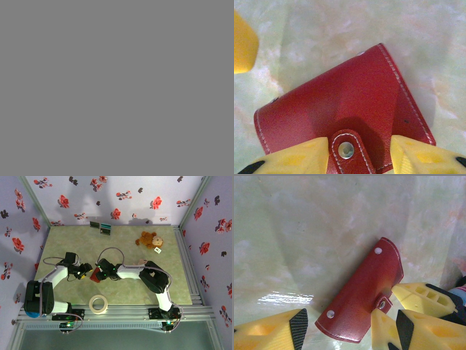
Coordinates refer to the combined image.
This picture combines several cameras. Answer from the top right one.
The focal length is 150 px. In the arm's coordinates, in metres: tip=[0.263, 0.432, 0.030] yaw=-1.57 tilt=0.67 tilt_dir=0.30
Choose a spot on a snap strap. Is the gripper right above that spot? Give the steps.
Snap strap: pixel (346, 150)
Spot straight below the gripper: (359, 143)
Gap right in the picture ≈ -0.008 m
Gap up in the picture ≈ -0.004 m
Picture right, in the arm's axes = (cos(yaw), sin(yaw)) = (cos(-1.57), sin(-1.57)) = (0.001, -1.000)
Picture up, in the arm's axes = (-sin(yaw), cos(yaw)) = (1.000, 0.001)
Move = gap right × picture right + gap up × picture up = -0.008 × (0.001, -1.000) + (-0.004) × (1.000, 0.001) = (-0.004, 0.008) m
Goal = tip + move = (0.263, 0.432) + (-0.004, 0.008) = (0.259, 0.440) m
Distance to move = √((-0.004)² + 0.008²) = 0.009 m
Lined up (within 0.02 m)? 0.009 < 0.02, so yes
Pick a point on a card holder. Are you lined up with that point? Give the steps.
Card holder: pixel (340, 95)
Spot straight below the gripper: (359, 143)
Gap right in the picture ≈ -0.011 m
Gap up in the picture ≈ 0.029 m
Picture right, in the arm's axes = (cos(yaw), sin(yaw)) = (cos(-1.57), sin(-1.57)) = (0.001, -1.000)
Picture up, in the arm's axes = (-sin(yaw), cos(yaw)) = (1.000, 0.001)
Move = gap right × picture right + gap up × picture up = -0.011 × (0.001, -1.000) + 0.029 × (1.000, 0.001) = (0.029, 0.011) m
Goal = tip + move = (0.263, 0.432) + (0.029, 0.011) = (0.292, 0.443) m
Distance to move = √(0.029² + 0.011²) = 0.031 m
Lined up (within 0.02 m)? 0.031 ≥ 0.02, so no
